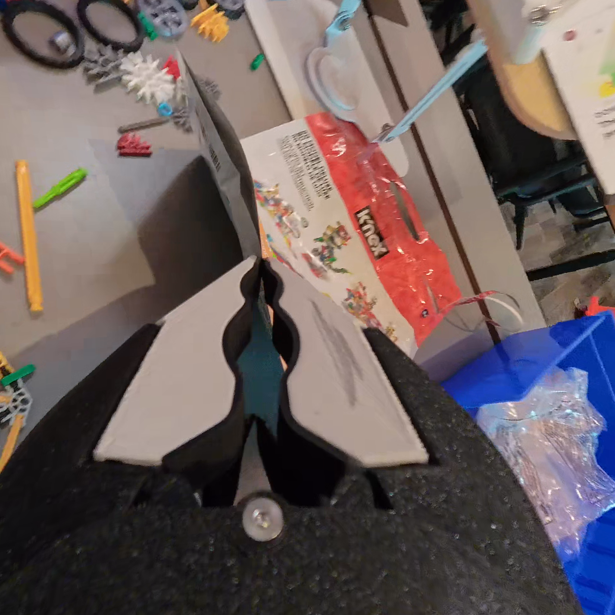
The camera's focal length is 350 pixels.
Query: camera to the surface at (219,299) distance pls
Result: 4.1 in.
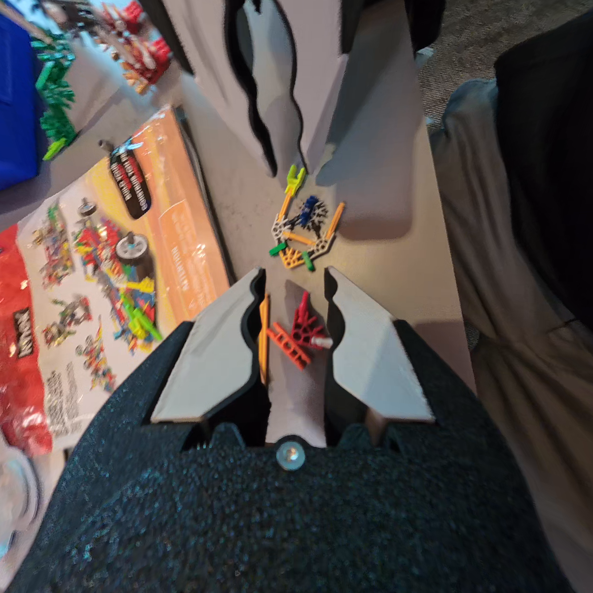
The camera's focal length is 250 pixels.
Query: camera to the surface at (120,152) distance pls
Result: 8.4 in.
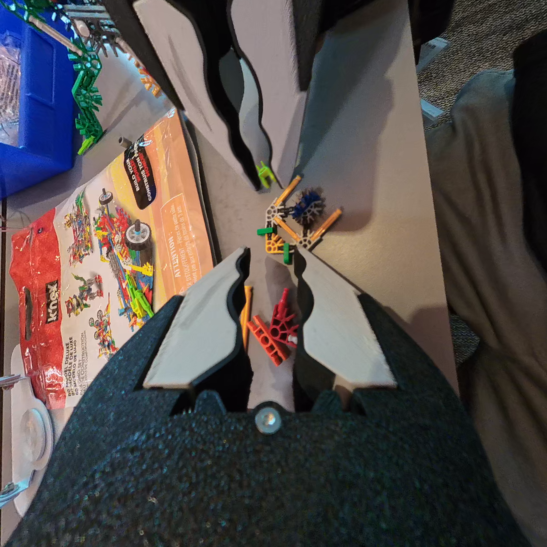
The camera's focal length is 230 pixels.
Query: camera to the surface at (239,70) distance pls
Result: 5.9 in.
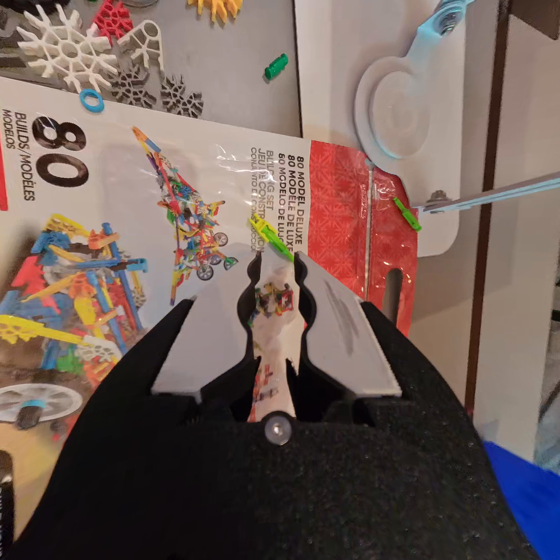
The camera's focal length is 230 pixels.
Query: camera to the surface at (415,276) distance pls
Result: 8.4 in.
